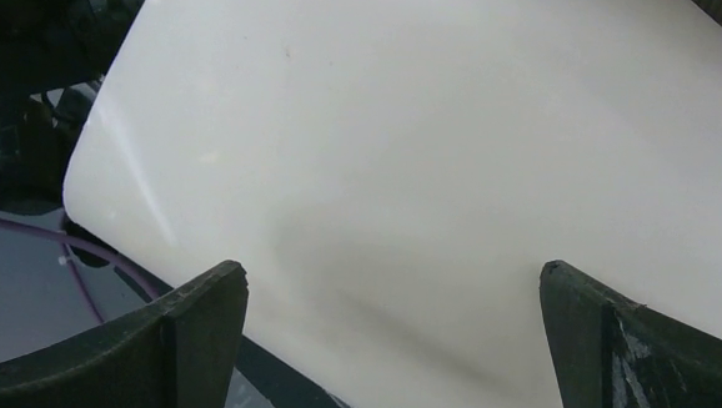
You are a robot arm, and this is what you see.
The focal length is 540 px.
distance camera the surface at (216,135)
Depth: 17.1 cm.
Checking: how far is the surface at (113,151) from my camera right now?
It's 18.0 cm away.
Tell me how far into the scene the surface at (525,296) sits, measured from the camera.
Depth: 16.1 cm.
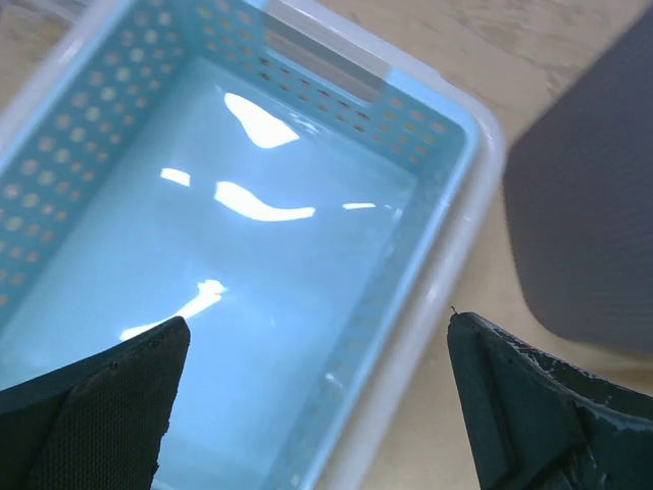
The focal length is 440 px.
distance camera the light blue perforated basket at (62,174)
Depth: 26.3 cm.
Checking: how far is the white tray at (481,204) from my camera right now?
It's 26.7 cm away.
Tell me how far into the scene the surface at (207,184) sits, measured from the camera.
Depth: 32.3 cm.
